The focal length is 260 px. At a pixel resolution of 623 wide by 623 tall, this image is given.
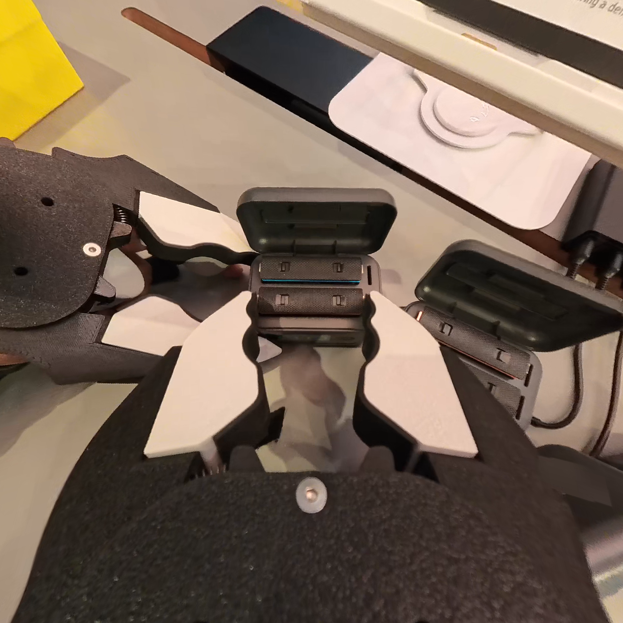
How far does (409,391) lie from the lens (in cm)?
7.4

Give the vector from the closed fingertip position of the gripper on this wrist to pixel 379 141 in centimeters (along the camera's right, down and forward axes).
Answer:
(6.3, -14.8, 9.6)

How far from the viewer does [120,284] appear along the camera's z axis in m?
0.132

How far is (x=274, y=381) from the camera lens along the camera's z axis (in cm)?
18.0

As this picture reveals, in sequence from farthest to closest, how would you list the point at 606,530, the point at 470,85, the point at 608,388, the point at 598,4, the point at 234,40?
1. the point at 234,40
2. the point at 608,388
3. the point at 470,85
4. the point at 598,4
5. the point at 606,530

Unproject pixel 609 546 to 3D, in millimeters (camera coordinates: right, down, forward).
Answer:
(90, 71, 79)

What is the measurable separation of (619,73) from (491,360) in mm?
132

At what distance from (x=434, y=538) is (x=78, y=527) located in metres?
0.064

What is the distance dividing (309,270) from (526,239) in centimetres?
19.7

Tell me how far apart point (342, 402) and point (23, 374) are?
219 mm

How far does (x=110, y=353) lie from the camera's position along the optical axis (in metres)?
0.111

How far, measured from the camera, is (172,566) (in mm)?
41

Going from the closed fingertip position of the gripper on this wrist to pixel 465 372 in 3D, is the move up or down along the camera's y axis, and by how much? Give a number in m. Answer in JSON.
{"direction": "down", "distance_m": 0.027}

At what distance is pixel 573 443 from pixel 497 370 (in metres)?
0.103

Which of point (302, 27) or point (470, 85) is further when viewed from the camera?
point (302, 27)

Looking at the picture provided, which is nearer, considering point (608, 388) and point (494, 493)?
point (494, 493)

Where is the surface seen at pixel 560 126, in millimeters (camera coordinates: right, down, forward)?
(119, -88, 125)

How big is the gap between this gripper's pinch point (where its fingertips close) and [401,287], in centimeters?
9.1

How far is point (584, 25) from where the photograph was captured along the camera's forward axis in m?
0.108

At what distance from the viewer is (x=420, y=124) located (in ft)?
0.809

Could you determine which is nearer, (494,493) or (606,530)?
(494,493)

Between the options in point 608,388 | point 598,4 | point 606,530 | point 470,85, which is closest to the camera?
point 606,530

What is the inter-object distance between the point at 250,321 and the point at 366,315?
55 millimetres

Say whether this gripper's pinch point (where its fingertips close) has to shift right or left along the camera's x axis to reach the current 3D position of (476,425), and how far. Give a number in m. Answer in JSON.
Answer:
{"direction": "right", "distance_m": 0.041}

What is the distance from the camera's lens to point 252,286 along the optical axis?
147 millimetres

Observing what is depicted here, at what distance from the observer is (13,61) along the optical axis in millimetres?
213

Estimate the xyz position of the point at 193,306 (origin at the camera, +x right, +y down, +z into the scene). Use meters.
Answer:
(-0.089, -0.004, 0.197)
